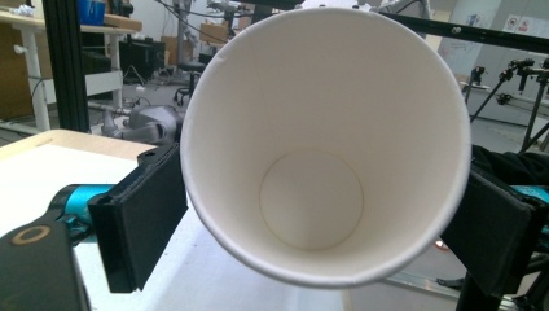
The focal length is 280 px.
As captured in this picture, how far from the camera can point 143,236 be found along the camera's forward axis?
71mm

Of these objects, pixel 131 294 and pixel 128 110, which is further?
pixel 128 110

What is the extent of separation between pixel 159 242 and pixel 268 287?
24.0 cm

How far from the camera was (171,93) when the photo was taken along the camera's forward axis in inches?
136.36

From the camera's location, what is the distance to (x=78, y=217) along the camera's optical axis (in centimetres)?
6.7

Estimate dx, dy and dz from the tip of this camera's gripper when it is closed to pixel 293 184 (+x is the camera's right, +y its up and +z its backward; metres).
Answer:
(-0.001, -0.006, -0.014)

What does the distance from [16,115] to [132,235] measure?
9.032 ft

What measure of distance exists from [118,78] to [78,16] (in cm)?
148.4

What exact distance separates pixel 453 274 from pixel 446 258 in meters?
0.123

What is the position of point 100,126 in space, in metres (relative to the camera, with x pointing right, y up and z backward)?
(-1.225, 0.204, -1.959)

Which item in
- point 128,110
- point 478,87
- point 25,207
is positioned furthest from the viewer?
point 128,110

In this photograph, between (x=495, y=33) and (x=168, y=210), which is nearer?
(x=168, y=210)

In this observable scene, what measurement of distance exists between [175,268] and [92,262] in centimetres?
8.2

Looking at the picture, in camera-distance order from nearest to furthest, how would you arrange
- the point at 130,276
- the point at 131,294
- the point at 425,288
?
the point at 130,276 < the point at 131,294 < the point at 425,288

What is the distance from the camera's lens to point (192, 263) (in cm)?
30.2

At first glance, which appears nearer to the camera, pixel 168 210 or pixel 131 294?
pixel 168 210

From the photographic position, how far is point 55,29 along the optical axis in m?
1.034

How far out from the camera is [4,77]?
6.455 feet

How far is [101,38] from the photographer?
2961 millimetres

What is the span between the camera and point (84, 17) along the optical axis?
6.408 ft

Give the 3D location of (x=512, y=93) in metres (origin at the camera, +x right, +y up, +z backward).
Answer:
(1.600, 0.414, -1.880)

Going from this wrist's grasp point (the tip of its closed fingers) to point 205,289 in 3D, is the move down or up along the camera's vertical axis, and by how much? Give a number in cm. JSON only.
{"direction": "down", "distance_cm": 12.5}

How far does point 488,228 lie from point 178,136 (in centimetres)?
201.3

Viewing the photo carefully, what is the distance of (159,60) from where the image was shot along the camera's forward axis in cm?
380.8

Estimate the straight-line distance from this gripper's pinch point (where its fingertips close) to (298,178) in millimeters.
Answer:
14

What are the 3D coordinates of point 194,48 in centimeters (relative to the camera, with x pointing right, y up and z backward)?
(-113.4, 151.2, -396.8)

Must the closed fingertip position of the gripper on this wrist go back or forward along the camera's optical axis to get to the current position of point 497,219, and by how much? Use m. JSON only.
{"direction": "back", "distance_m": 0.049}
